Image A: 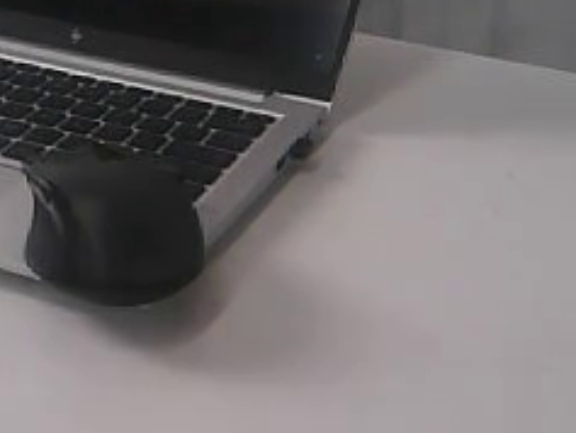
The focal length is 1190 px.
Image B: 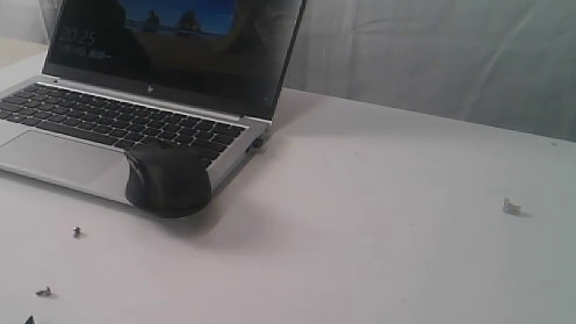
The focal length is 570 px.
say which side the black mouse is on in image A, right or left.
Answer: left
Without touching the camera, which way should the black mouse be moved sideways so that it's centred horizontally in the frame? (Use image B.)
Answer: right
